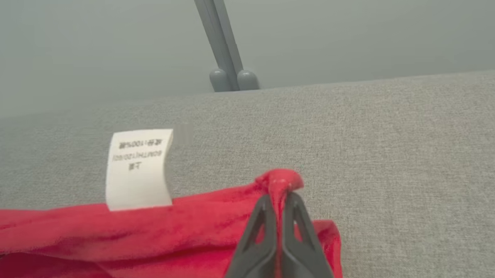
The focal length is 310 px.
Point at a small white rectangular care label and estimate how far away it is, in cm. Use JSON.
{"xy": [138, 148], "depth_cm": 11.5}
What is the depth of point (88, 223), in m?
0.133
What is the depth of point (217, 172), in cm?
22.3
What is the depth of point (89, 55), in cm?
65.2
